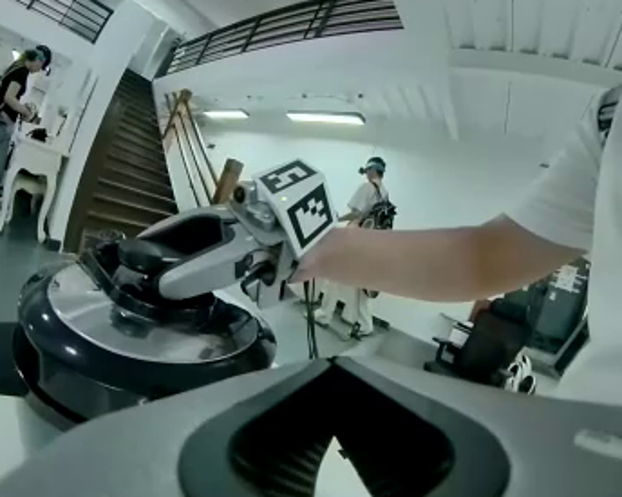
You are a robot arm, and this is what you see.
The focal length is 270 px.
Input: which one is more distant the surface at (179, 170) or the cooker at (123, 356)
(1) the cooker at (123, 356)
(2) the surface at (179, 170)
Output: 2
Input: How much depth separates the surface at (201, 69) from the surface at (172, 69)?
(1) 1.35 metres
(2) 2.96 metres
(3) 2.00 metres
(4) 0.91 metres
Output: 4
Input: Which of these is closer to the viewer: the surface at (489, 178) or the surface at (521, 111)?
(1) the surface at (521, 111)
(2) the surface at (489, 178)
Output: 1
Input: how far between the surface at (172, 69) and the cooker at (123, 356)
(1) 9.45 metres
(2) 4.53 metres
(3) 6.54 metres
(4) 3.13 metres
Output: 3
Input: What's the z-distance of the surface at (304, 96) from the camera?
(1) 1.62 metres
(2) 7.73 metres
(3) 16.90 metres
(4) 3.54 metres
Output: 4
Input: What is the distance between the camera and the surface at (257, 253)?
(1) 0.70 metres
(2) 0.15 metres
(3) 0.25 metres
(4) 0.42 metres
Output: 3
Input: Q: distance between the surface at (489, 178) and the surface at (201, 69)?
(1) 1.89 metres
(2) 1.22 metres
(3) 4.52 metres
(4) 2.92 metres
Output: 3
